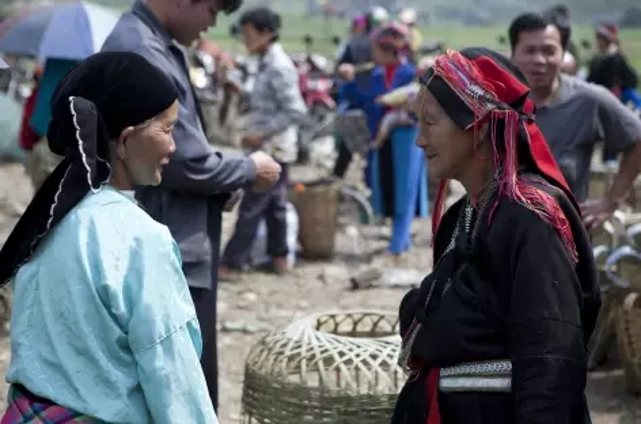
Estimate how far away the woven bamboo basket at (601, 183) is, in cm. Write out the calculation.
Endpoints: (602, 164), (602, 197)
Physical size ≈ 27.6 cm
Size in pixels = 197 − 164 = 33 px
Focal length ≈ 1070 px
Distance from the camera = focal length × physical size / size in pixels = 1070 × 27.6 / 33 = 894.9 cm
